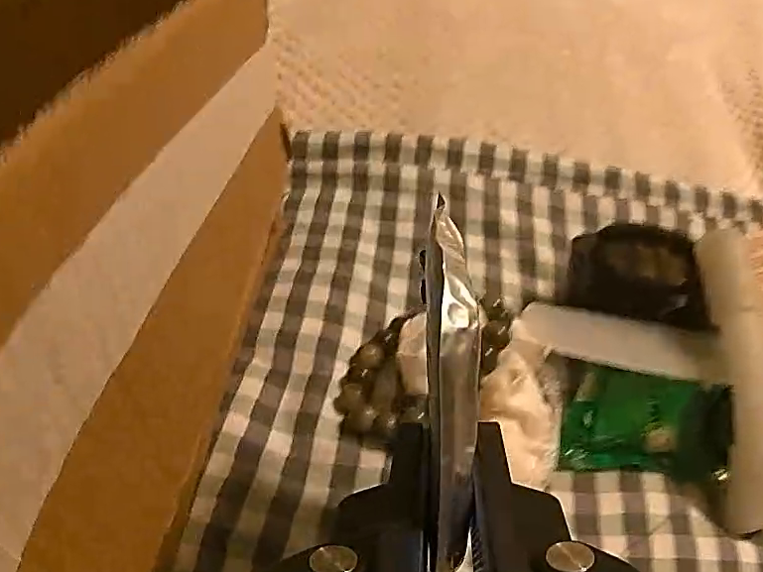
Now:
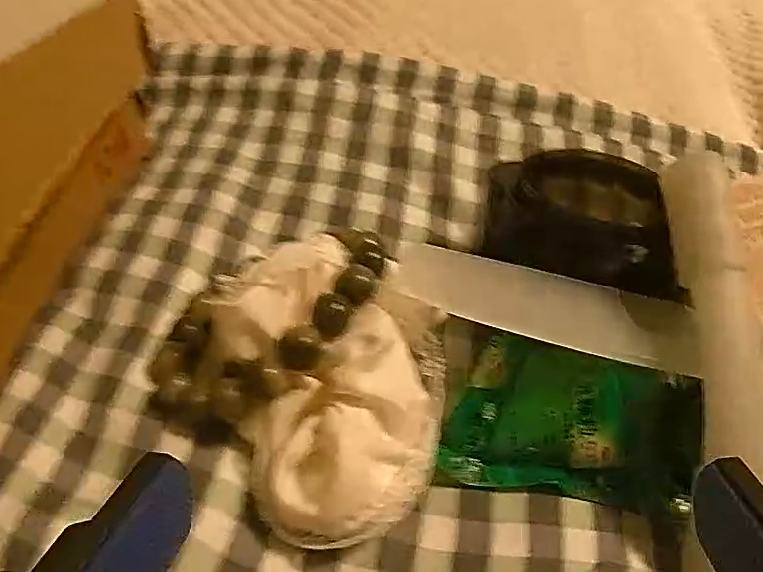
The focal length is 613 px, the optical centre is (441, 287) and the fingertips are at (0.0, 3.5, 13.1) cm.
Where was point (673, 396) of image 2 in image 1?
[712, 399]
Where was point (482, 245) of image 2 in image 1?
[566, 297]
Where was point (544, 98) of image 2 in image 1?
[595, 172]
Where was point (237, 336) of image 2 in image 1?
[418, 378]
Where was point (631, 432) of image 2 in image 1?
[685, 426]
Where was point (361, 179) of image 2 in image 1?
[465, 249]
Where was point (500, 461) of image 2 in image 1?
[599, 450]
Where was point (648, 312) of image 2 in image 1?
[691, 341]
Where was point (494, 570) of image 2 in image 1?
[603, 523]
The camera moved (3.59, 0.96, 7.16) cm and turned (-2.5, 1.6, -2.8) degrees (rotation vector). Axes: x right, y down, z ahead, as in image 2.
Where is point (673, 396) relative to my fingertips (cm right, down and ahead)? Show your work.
Match in image 1: (712, 399)
Lens distortion: too large to triangulate
Depth ≈ 16.0 cm
Right of the camera ≈ 6.5 cm
Down from the camera ≈ 3.1 cm
From the fingertips = (right, down, depth) - fingertips = (6.5, 3.1, 16.0) - (0.0, 3.5, 13.1) = (6.5, -0.4, 2.9) cm
Would closing now pinch that exact spot? no
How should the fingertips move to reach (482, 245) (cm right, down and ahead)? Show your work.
Match in image 1: (566, 297)
Lens distortion: small
Corrected for the turn = (566, 297) rotated by (2.5, -1.6, 2.8) degrees = (548, 276)
Disparity in x = 548 - 482 = 66 px
Pixels from centre = 548 - 441 = 107 px
Depth = (focal length · move right - pixels from centre · move ahead) / disparity = (613 · 3.59 - 107 · 7.16) / 66 = (2200.67 - 766.12) / 66 = 1434.55 / 66 = 21.7 cm
Right of the camera = (x - centre x) · depth / focal length = (482 - 441) · 21.7 / 613 = 1.5 cm
Down from the camera = (y - centre y) · depth / focal length = (245 - 287) · 21.7 / 613 = -1.5 cm
From the fingertips = (right, down, depth) - fingertips = (1.5, -1.5, 21.7) - (0.0, 3.5, 13.1) = (1.5, -5.0, 8.6) cm
Would closing now pinch that exact spot? no
